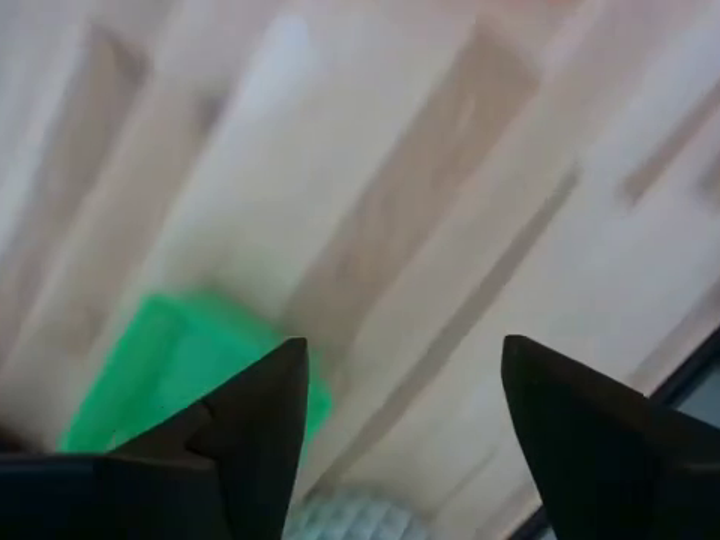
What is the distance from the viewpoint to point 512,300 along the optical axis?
0.316 metres

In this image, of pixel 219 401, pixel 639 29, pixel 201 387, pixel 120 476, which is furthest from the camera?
pixel 201 387

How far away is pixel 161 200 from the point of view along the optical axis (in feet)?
1.014

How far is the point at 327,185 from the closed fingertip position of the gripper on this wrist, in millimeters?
205

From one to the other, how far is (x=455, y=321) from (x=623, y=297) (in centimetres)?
10.8

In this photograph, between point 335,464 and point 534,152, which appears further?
point 335,464

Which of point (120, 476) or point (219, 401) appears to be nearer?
point (120, 476)

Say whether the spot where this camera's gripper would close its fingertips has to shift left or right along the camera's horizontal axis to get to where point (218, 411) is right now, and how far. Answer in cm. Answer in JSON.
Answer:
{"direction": "left", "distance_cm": 3.1}

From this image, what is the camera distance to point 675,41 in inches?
10.40

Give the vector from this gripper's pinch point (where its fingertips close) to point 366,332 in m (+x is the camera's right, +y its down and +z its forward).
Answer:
(-0.006, 0.022, 0.221)

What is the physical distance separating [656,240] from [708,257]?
0.118 ft

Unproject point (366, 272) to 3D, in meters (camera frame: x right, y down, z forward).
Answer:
(0.004, 0.002, 0.316)

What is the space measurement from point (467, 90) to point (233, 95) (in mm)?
136

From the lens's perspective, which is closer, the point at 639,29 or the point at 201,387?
the point at 639,29

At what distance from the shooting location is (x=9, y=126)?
11.78 inches

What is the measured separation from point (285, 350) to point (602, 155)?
258mm

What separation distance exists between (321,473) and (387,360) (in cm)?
11.1

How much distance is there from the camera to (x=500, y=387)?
0.338 m

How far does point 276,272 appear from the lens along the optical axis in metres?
0.320

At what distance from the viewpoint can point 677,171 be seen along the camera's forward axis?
0.933 ft

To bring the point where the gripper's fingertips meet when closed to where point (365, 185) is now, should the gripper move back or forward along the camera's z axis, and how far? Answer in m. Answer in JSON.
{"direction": "forward", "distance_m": 0.188}

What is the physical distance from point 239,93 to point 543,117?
17.7 centimetres

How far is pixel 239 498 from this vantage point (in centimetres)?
6.4

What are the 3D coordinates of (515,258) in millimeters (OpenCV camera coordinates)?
(98, -7, 307)

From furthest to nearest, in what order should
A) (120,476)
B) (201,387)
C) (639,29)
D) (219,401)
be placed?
(201,387) → (639,29) → (219,401) → (120,476)

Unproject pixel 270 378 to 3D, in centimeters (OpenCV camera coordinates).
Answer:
(-1.5, 1.8, 8.2)

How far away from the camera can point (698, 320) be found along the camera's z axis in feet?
1.031
